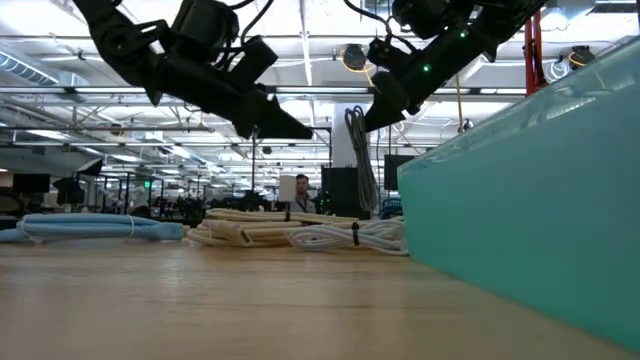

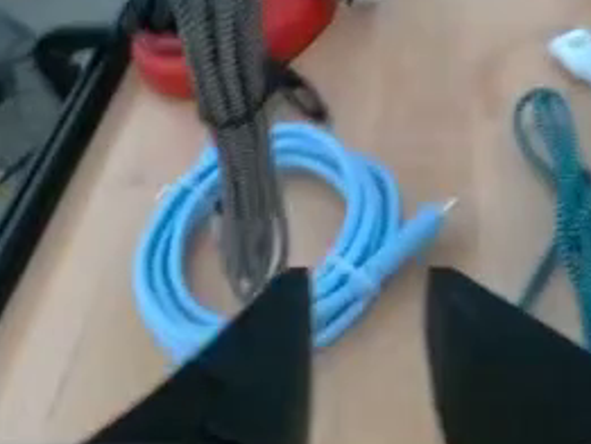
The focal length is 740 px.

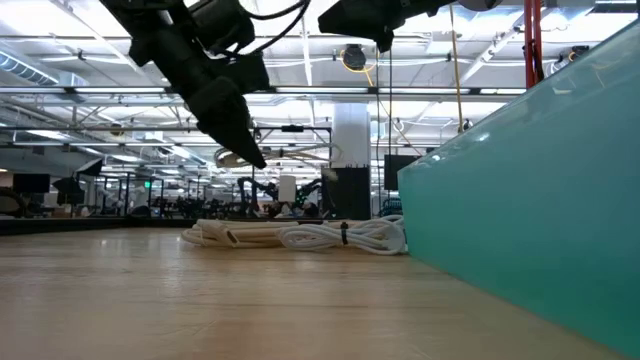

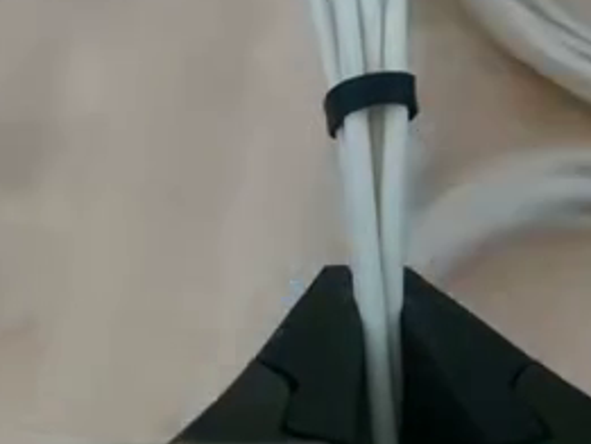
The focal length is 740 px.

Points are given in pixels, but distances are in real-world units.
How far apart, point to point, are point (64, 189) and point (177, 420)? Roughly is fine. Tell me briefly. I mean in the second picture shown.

It comes to 412mm.

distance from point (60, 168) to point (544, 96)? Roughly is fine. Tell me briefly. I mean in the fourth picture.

Looks like 146mm.

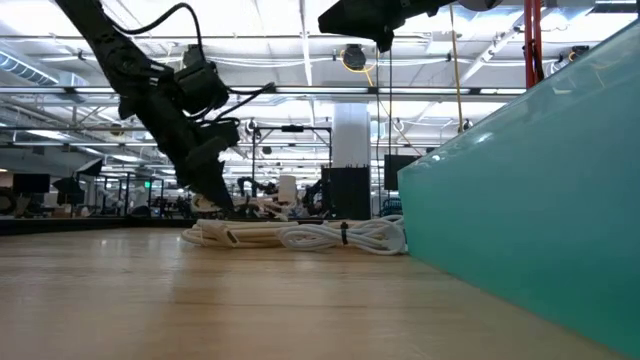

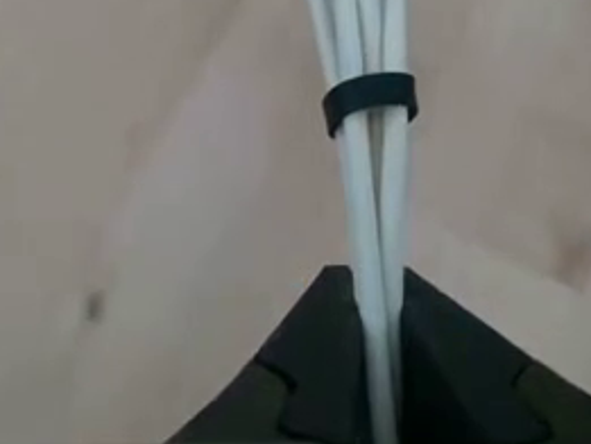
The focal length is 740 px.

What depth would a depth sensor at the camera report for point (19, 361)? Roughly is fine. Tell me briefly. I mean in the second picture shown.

That's 360mm.

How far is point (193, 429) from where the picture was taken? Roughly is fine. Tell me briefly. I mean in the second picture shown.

The camera is 63mm from point (193, 429).

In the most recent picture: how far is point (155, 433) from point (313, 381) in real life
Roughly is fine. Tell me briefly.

76mm

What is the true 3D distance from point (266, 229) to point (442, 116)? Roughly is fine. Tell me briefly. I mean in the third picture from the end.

~61mm

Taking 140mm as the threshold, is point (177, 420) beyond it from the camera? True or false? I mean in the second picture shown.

false

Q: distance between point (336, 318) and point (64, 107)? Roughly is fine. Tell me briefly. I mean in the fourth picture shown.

Best guess: 164mm.

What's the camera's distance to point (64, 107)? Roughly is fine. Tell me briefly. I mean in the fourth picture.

About 225mm from the camera.

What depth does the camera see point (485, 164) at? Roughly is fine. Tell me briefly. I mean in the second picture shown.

323mm, roughly.

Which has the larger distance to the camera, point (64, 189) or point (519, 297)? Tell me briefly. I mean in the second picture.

That's point (64, 189).

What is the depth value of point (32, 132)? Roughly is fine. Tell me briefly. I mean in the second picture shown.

2117mm.

